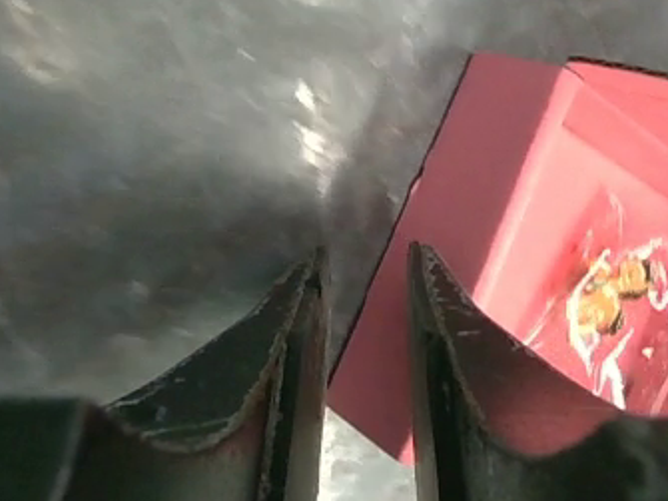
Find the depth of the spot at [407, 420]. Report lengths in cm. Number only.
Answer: 15.3
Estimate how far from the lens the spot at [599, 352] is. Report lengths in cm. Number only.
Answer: 21.1
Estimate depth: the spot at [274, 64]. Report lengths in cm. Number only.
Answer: 13.3
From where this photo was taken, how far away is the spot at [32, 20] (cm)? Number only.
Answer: 10.7
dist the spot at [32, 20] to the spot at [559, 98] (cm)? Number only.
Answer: 9.3
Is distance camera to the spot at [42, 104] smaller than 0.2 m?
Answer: yep
